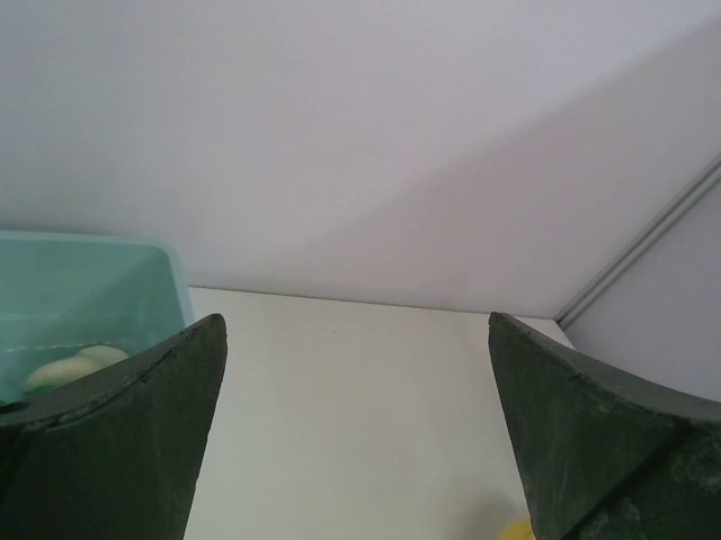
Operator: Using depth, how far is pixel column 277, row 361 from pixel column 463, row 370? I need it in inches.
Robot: 12.7 in
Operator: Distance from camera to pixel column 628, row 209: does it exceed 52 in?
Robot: no
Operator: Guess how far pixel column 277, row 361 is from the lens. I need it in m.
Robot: 0.594 m
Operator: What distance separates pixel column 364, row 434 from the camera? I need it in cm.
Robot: 56.6 cm
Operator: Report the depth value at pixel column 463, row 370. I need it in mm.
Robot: 740 mm
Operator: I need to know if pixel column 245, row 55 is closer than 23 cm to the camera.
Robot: no
